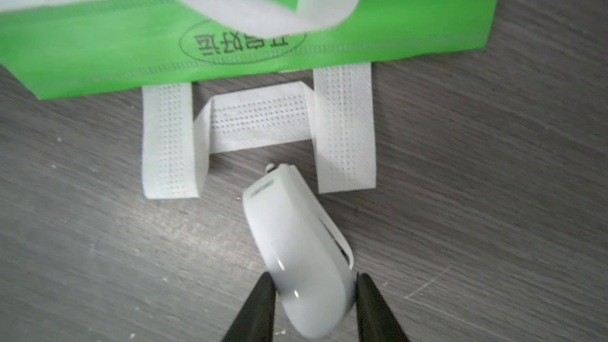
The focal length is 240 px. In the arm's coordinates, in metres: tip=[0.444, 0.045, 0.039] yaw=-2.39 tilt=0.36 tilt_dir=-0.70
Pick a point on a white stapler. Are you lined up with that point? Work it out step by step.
White stapler: at (296, 250)
Going straight down, the gripper lands at: (323, 284)
Offset right in the picture ≈ -0.011 m
Offset up in the picture ≈ 0.018 m
Picture right, in the arm's axes = (cos(yaw), sin(yaw)) = (cos(-2.39), sin(-2.39)) = (-0.731, -0.683)
Picture up, in the arm's axes = (-sin(yaw), cos(yaw)) = (0.683, -0.731)
Move = offset right × picture right + offset up × picture up = -0.011 × (-0.731, -0.683) + 0.018 × (0.683, -0.731) = (0.020, -0.006) m
Goal = tip + move = (0.444, 0.045) + (0.020, -0.006) = (0.464, 0.039) m
Length of the move = √(0.020² + (-0.006)²) = 0.021 m
Lined up (within 0.02 m)? 0.021 ≥ 0.02, so no
